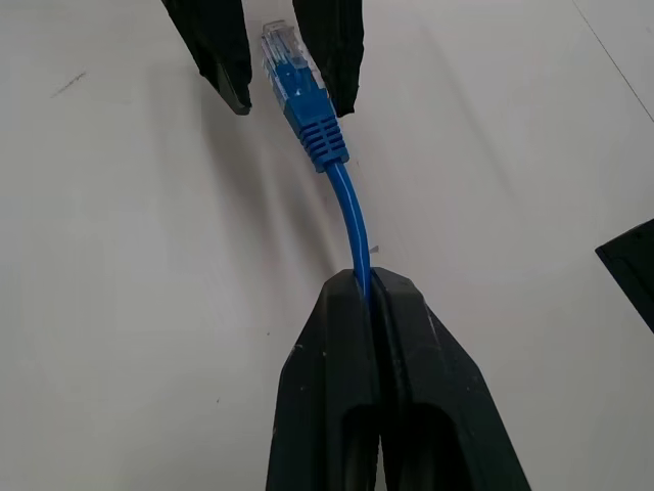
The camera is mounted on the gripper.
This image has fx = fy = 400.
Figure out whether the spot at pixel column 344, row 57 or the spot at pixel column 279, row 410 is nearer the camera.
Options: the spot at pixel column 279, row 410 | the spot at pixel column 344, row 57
the spot at pixel column 279, row 410
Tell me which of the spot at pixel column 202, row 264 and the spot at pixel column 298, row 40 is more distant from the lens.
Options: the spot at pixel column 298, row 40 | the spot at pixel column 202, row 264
the spot at pixel column 202, row 264
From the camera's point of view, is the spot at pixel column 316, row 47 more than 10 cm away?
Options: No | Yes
Yes
